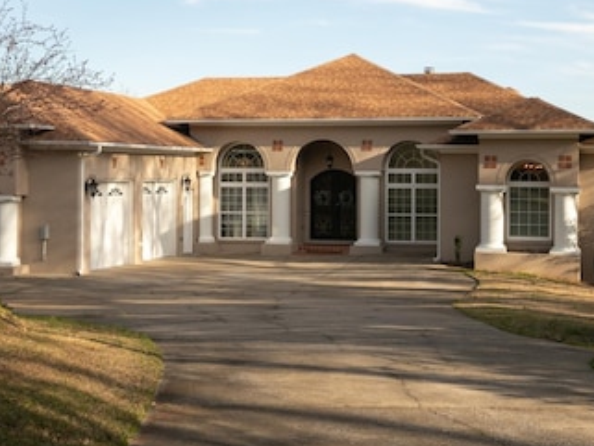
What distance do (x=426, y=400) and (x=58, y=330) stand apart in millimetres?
5671

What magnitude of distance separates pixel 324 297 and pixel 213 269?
6336 millimetres

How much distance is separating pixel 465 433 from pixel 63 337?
5946 millimetres

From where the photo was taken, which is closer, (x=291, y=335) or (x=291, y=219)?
(x=291, y=335)

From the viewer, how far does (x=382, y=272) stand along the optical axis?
25059mm

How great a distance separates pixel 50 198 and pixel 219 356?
11790 mm

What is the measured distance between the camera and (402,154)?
97.4 feet

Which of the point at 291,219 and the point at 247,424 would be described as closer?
the point at 247,424

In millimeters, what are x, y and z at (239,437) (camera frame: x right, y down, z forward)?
(-510, 1914, 9000)

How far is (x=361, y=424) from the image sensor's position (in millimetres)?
9508

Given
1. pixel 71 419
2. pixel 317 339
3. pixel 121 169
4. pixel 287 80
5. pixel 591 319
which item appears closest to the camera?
pixel 71 419

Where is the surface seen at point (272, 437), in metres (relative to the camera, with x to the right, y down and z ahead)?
(-0.21, 1.92, 9.02)

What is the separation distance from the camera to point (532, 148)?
2609cm

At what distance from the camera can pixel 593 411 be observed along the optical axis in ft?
33.3

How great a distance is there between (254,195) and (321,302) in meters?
11.9

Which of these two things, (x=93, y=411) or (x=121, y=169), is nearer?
(x=93, y=411)

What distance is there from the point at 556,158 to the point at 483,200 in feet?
7.18

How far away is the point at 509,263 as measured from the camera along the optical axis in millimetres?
26227

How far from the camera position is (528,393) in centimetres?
1097

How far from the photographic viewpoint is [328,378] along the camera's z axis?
1160 cm

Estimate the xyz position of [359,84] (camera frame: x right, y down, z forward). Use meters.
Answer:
(1.99, -4.39, 31.23)

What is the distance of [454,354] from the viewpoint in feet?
43.8

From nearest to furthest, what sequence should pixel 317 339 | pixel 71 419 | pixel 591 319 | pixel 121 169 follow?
1. pixel 71 419
2. pixel 317 339
3. pixel 591 319
4. pixel 121 169
